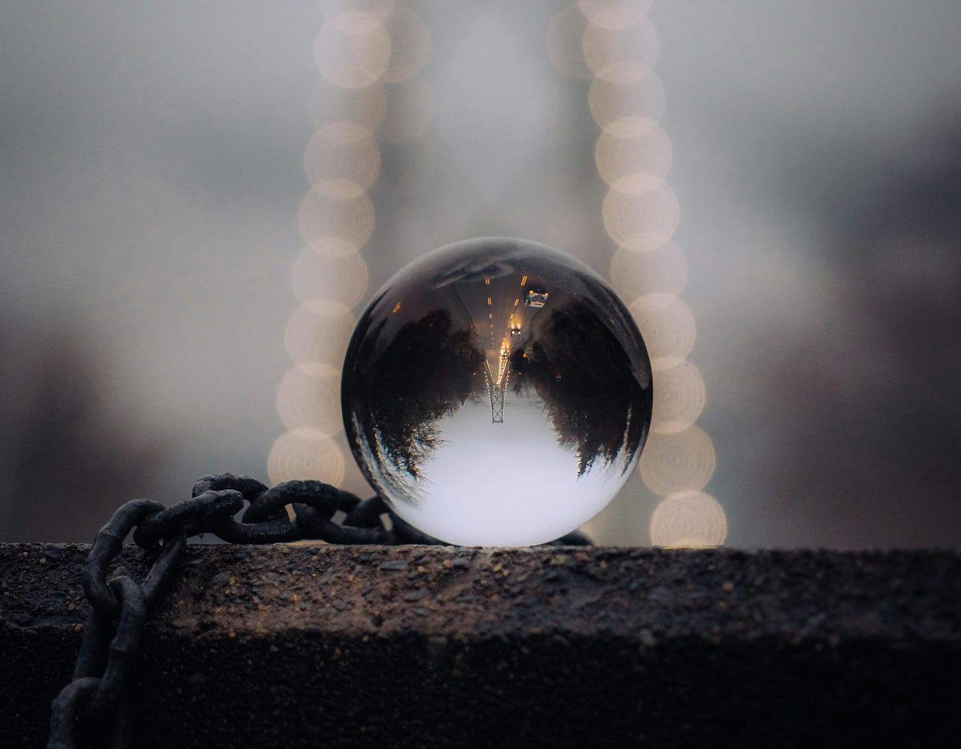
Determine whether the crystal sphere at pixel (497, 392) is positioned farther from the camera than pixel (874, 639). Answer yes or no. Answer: yes
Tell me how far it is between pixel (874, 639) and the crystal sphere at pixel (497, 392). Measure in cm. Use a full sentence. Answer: The distance of pixel (874, 639) from the crystal sphere at pixel (497, 392) is about 9.2 centimetres.
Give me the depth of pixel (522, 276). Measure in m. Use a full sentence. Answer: Measured from the camera, pixel (522, 276) is 0.176 metres away.
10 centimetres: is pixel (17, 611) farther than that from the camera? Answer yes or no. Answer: yes
